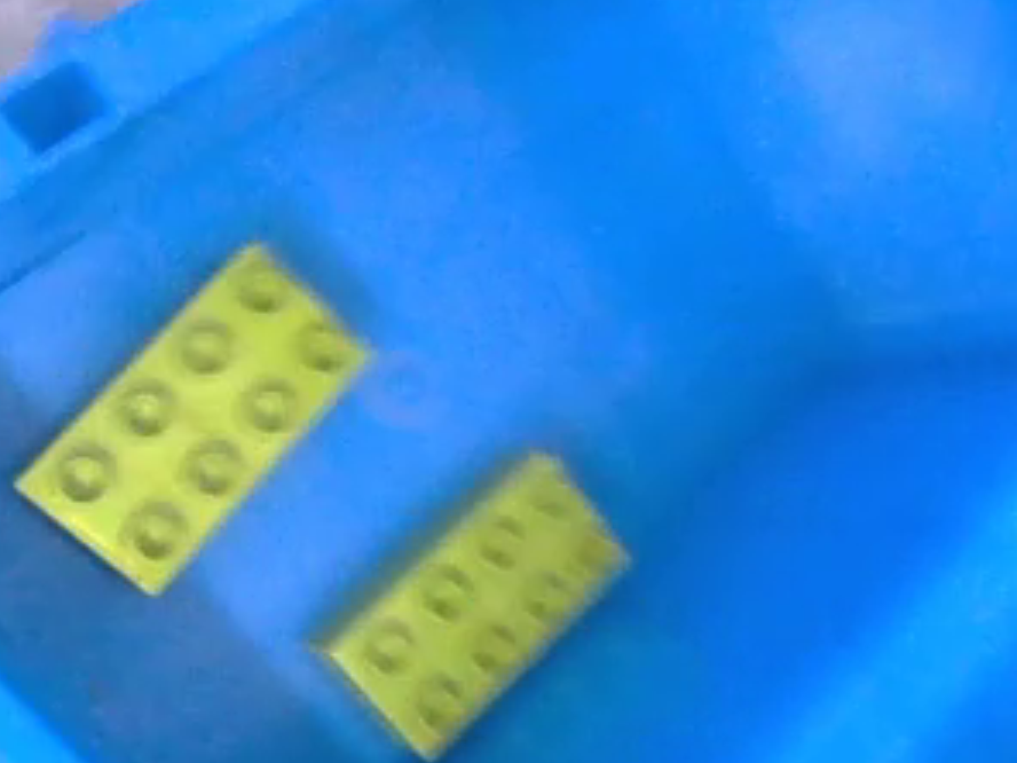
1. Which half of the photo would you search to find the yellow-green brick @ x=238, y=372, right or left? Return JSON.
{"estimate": "left"}
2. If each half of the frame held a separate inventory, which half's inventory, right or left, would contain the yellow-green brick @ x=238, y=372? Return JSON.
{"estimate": "left"}
